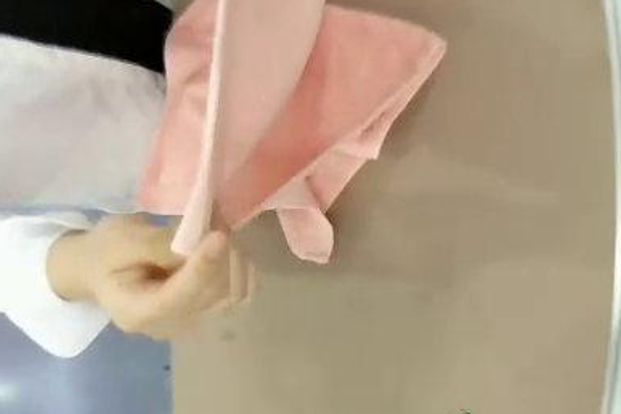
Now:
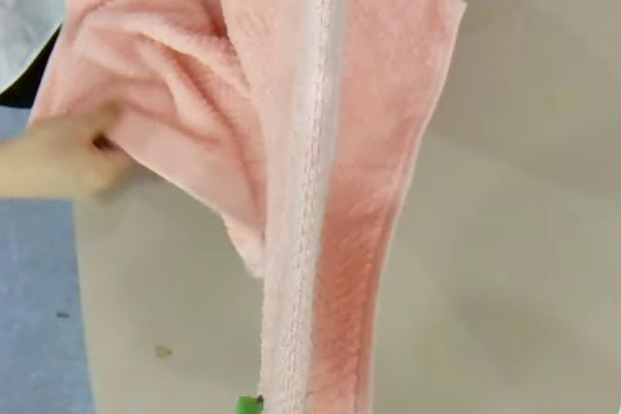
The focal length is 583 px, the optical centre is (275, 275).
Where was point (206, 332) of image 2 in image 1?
[261, 319]
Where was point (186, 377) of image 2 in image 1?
[244, 358]
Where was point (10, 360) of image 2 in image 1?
[116, 411]
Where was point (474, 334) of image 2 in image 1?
[467, 314]
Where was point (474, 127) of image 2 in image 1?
[456, 146]
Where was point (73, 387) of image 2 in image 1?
out of view
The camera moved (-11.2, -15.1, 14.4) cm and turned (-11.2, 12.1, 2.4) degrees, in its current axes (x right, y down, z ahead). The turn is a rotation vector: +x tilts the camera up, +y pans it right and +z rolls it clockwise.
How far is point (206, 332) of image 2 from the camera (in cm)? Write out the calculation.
Match in image 1: (261, 319)
Lens distortion: small
Without the rotation = (261, 319) rotated by (11.2, -12.1, -2.4) degrees = (134, 207)
Parallax in y = 207 − 332 = -125 px
Pixels from centre = 207 − 275 = -68 px
Depth = (focal length × move down − pixels from centre × move ahead) ÷ parallax = (583 × (-15.1) − (-68) × 14.4) ÷ (-125) = (-8803.3 − (-979.2)) ÷ (-125) = -7824.1 ÷ (-125) = 62.6 cm
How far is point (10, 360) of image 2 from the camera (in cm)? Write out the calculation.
Match in image 1: (116, 411)
Lens distortion: too large to triangulate
Depth ≈ 188.0 cm
